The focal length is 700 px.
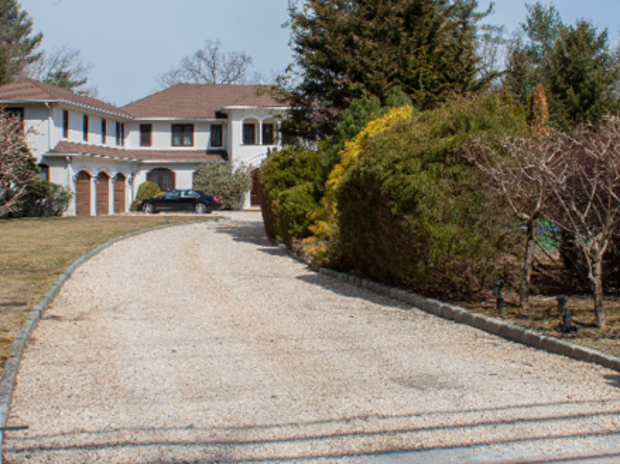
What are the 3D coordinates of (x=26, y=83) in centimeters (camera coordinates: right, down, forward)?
(-1473, -769, 3594)

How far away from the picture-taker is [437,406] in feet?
18.8

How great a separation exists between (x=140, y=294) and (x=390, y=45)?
10.9 metres

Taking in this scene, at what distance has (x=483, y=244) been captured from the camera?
982 cm

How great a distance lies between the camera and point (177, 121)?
4394cm

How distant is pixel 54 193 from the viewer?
32.8m

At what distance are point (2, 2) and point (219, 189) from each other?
2128 cm

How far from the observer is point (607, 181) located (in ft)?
26.8

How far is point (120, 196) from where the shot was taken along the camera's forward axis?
40.1 meters

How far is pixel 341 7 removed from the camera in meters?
20.4

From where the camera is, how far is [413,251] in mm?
10212

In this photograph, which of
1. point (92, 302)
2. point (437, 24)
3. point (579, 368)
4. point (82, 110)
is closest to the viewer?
point (579, 368)

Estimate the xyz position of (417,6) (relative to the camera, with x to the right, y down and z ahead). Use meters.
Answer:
(3.06, -6.43, 19.65)

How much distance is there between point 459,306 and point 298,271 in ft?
17.9

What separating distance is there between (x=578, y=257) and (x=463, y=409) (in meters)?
5.92

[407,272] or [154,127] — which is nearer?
[407,272]

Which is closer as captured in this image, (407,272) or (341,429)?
(341,429)

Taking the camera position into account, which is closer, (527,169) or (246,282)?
(527,169)

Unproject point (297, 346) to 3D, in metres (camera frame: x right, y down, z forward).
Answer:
(-0.14, 1.27, 7.98)

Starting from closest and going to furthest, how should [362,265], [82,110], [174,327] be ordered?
1. [174,327]
2. [362,265]
3. [82,110]

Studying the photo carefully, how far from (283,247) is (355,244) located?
6.68 m

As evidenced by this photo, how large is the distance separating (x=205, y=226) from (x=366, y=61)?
38.5 ft

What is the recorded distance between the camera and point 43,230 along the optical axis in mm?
23711
